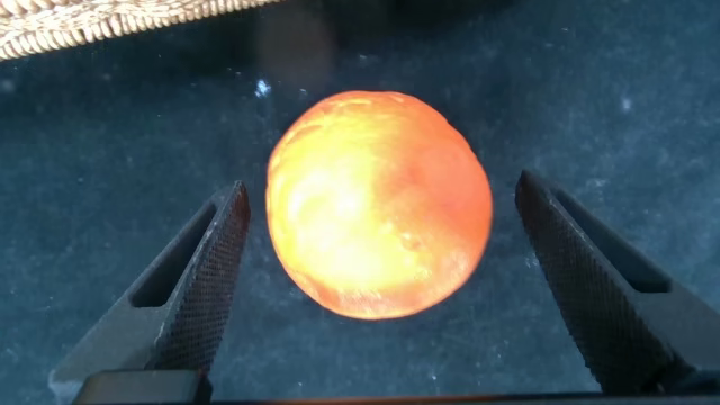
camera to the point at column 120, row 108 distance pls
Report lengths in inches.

Approximately 5.4 inches.

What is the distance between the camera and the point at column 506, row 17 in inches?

Approximately 5.6 inches.

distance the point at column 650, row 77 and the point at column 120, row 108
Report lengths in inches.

Approximately 8.7 inches.

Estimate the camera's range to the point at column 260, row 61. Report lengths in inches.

Approximately 5.4 inches.

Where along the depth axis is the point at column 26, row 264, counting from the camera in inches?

Approximately 6.0 inches.

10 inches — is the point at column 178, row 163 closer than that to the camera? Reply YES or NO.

YES.

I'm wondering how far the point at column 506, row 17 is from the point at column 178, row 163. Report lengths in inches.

Approximately 5.6 inches.

